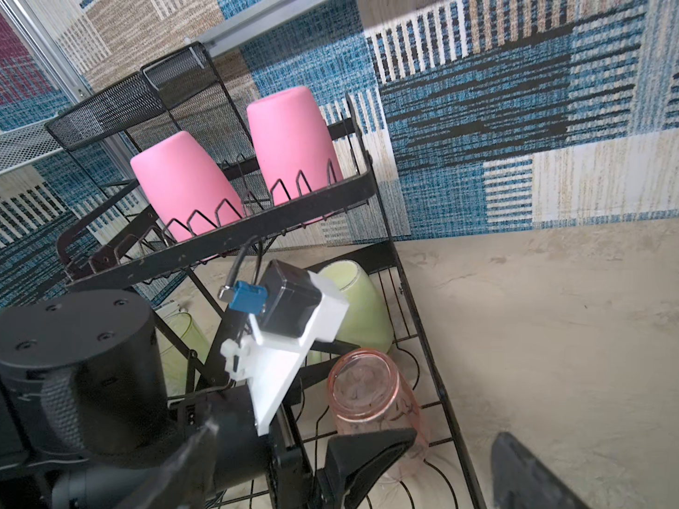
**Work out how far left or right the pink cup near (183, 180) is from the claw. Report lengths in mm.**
159 millimeters to the left

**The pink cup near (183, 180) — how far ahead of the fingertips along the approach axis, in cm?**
23.1 centimeters

